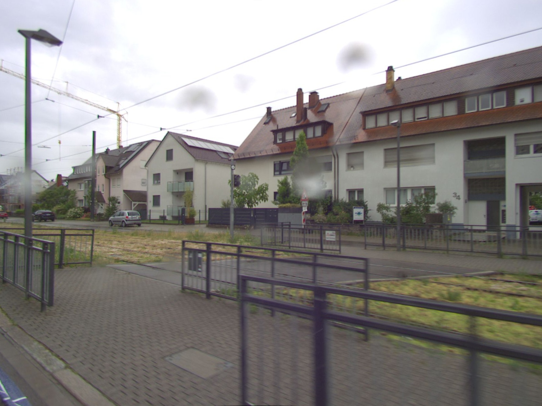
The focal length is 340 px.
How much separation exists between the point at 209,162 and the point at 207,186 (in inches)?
112

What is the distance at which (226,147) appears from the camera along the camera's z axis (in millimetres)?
48942

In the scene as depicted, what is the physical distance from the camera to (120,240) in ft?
55.4

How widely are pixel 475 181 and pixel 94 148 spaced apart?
41.6 metres

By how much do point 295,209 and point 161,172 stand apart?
25.7 m

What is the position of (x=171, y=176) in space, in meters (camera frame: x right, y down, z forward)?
(-12.42, -3.18, 41.66)

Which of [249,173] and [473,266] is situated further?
[249,173]

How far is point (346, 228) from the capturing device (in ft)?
68.6

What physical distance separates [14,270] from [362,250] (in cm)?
1065

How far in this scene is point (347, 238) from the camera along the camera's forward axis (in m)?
11.7

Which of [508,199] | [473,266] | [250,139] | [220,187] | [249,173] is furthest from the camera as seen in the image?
[220,187]

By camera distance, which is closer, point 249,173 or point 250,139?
point 249,173

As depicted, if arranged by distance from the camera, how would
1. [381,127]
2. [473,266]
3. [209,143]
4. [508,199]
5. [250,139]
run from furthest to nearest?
[209,143], [250,139], [381,127], [508,199], [473,266]

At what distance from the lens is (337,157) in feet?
88.0

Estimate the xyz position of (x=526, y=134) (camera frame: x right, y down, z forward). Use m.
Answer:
(14.43, -3.75, 19.58)

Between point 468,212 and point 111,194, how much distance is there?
4631cm

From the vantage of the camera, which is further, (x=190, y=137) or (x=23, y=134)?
(x=190, y=137)

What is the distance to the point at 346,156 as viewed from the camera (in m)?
26.4

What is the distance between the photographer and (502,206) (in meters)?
21.3

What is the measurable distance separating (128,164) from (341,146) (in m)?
34.5

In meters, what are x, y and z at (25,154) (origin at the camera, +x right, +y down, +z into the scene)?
(-4.40, -0.85, 5.91)

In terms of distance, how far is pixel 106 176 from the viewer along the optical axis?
50.5 metres

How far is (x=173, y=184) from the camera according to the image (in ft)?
133
